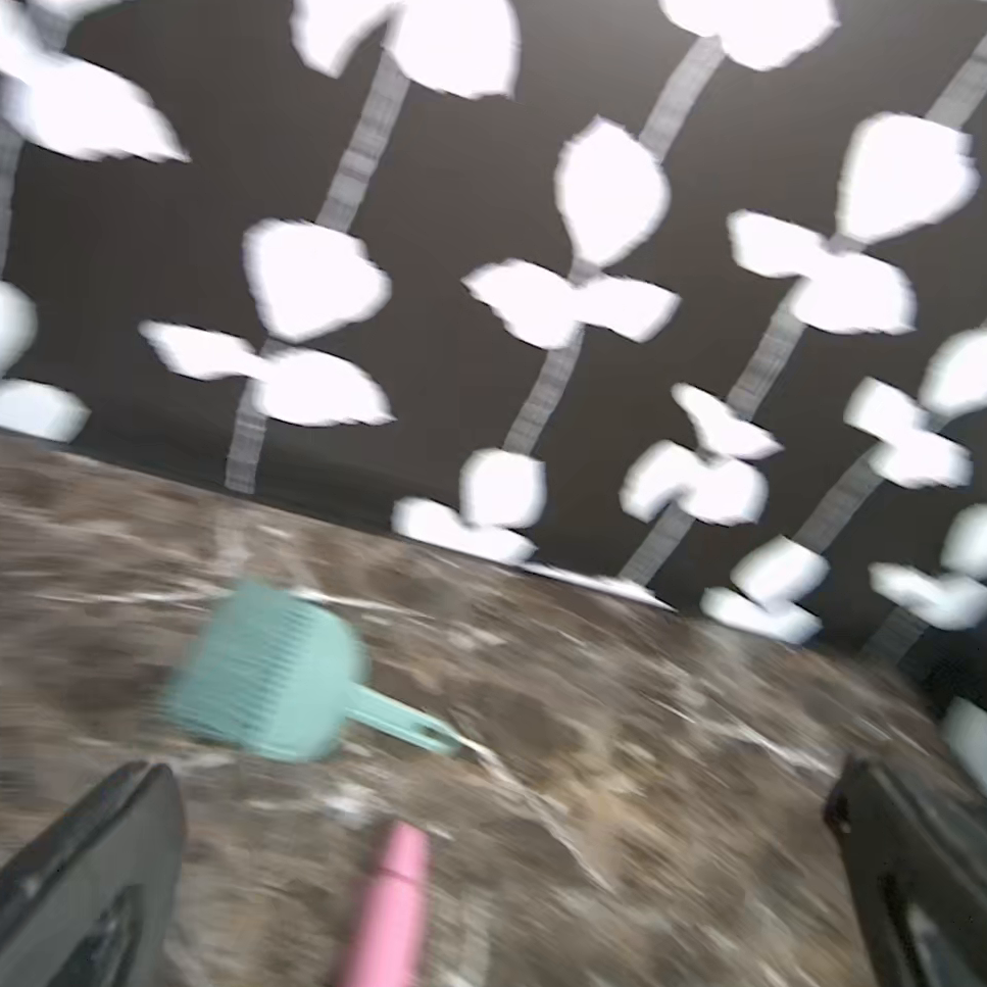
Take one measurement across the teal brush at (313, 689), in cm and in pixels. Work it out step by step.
Actual size ≈ 19.9 cm
Opposite edges: (194, 647), (459, 742)
Apparent size = sqrt((459 - 194)^2 + (742 - 647)^2) = 282 px
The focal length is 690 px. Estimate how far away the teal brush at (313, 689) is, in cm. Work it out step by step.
Depth = focal length * actual size / apparent size = 690 * 19.9 / 282 = 48.7 cm
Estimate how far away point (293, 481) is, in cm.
65.2
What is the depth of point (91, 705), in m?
0.419
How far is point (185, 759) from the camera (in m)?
0.419
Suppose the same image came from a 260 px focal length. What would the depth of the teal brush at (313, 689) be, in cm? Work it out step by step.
Depth = focal length * actual size / apparent size = 260 * 19.9 / 282 = 18.3 cm
